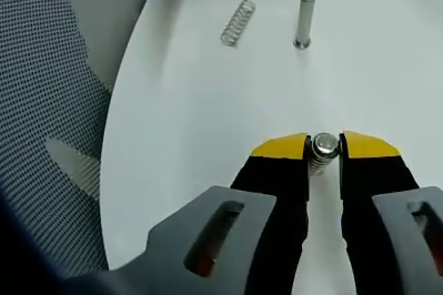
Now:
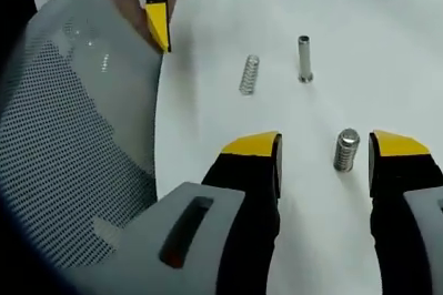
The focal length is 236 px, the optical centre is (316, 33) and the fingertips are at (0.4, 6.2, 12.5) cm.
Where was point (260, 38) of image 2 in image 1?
out of view
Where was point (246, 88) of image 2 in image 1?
[229, 38]
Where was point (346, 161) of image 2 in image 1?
[318, 168]
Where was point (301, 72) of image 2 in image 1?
[297, 35]
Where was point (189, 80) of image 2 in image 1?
[170, 14]
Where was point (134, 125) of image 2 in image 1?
[111, 46]
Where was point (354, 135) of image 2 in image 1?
[331, 145]
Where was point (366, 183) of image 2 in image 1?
[337, 188]
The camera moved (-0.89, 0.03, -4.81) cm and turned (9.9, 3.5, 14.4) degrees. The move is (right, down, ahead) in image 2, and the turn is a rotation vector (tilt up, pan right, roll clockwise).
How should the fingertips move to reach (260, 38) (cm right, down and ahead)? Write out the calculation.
Match in image 1: out of view, so can't triangulate
Estimated depth ≈ 33.5 cm
Right of the camera ≈ -8.2 cm
Down from the camera ≈ 0.6 cm
Offset = (right, down, depth) - fingertips = (-8.2, 0.6, 33.5) - (0.4, 6.2, 12.5) = (-8.6, -5.6, 21.0) cm
Would closing now pinch that exact spot? no
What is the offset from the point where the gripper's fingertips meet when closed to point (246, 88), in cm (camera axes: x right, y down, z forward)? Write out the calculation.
Match in image 1: (229, 38)
Lens distortion: small
With the camera's turn undone = (229, 38) rotated by (-9.9, -3.5, -14.4) degrees = (219, 104)
Disparity in x = 219 - 246 = -27 px
Pixels from centre = 219 - 316 = -97 px
Depth = (focal length · move right - pixels from centre · move ahead) / disparity = (236 · (-0.89) - (-97) · (-4.81)) / (-27) = (-210.04 - 466.57) / (-27) = -676.61 / (-27) = 25.1 cm
Right of the camera ≈ -7.9 cm
Down from the camera ≈ 6.2 cm
Offset = (right, down, depth) - fingertips = (-7.9, 6.2, 25.1) - (0.4, 6.2, 12.5) = (-8.3, 0.0, 12.6) cm
Would closing now pinch that exact spot? no
